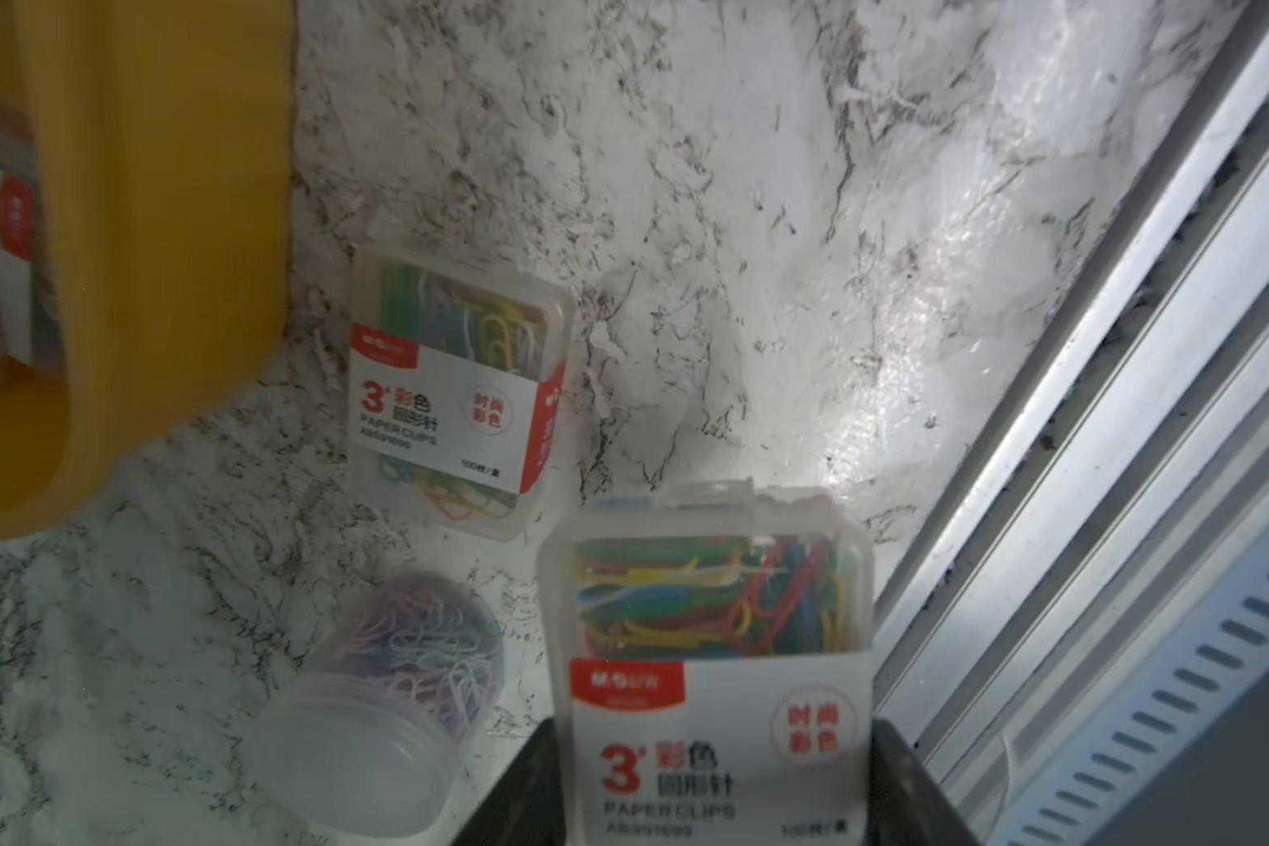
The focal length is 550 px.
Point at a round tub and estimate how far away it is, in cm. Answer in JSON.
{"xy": [397, 700], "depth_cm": 16.6}
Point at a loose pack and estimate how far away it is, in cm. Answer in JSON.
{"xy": [456, 393], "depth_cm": 14.0}
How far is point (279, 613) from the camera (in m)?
0.204
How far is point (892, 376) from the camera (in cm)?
15.8
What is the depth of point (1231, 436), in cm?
15.9
